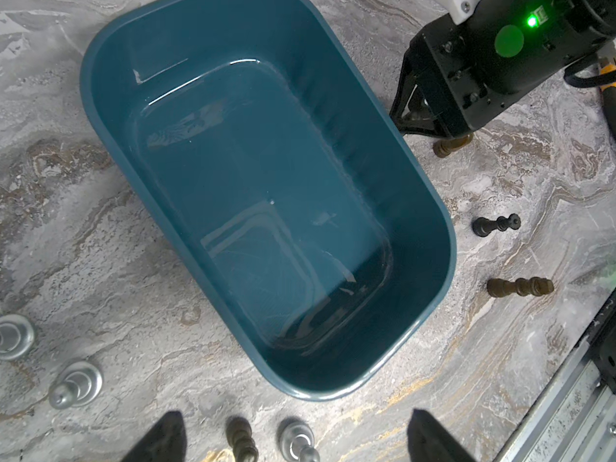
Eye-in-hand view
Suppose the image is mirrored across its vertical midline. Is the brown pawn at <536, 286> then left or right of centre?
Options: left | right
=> left
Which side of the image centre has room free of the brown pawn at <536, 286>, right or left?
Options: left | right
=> left
